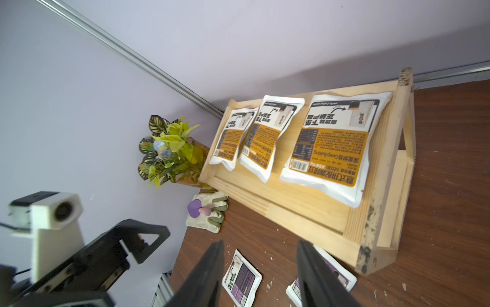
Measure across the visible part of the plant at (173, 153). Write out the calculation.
True span ≈ 19.2 cm
Edge pixels: (173, 122), (173, 182)
Apparent span = 182 - 122 = 60 px
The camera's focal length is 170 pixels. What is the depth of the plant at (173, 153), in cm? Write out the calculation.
Distance = focal length · true span / apparent span = 170 · 19.2 / 60 = 54.4 cm
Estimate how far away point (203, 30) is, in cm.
41.1
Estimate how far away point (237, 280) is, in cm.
46.8
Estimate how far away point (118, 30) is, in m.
0.509
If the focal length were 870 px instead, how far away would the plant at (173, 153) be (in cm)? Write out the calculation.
Distance = focal length · true span / apparent span = 870 · 19.2 / 60 = 278.4 cm
